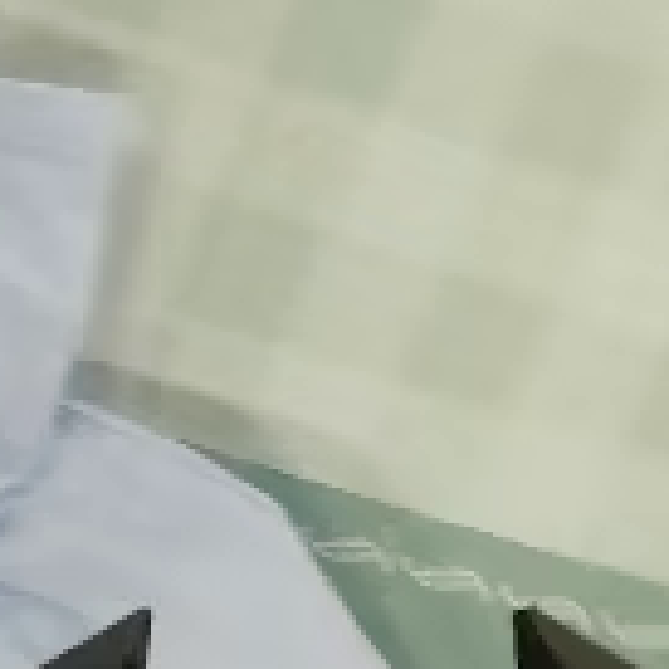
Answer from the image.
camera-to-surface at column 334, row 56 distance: 36.2 centimetres
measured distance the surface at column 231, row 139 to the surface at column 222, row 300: 5.1 centimetres
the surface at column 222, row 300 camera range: 36.6 centimetres
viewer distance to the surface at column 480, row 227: 36.3 centimetres
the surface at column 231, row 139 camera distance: 36.4 centimetres
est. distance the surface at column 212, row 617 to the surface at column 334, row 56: 18.7 centimetres
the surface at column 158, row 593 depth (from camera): 36.7 centimetres
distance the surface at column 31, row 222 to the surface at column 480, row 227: 14.5 centimetres
